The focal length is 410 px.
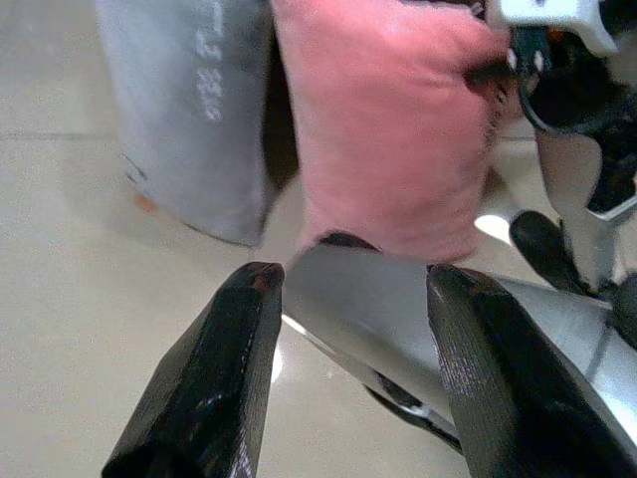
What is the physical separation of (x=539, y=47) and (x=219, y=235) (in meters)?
0.49

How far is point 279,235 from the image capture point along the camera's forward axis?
0.63 meters

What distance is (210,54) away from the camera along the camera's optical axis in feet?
1.40

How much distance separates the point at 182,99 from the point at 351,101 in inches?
8.11

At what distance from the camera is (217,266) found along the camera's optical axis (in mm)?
618

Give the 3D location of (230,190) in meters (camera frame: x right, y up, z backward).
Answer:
(-0.127, 0.068, -0.557)

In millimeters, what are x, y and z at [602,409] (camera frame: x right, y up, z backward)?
(42, -26, -61)

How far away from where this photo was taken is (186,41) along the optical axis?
41.8cm

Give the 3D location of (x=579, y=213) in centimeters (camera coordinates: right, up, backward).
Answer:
(30.6, 3.2, -47.7)

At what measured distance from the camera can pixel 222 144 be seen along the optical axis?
1.649 feet

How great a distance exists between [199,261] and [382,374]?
456mm

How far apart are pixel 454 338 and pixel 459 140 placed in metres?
0.36

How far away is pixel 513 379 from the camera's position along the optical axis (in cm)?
6.2

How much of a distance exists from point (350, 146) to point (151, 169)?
0.30m

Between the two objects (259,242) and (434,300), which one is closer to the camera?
(434,300)

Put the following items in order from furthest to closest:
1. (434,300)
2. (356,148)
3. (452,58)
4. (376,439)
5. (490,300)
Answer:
(376,439) > (356,148) > (452,58) > (434,300) > (490,300)

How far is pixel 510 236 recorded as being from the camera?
2.056 ft

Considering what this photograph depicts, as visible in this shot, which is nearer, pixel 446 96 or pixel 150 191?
pixel 446 96

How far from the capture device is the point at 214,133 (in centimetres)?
49.1

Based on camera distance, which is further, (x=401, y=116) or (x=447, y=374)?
(x=401, y=116)

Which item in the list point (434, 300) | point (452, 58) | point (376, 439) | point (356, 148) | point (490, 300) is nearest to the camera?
point (490, 300)

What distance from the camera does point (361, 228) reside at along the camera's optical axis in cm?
52.0

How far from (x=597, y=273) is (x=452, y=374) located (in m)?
0.57
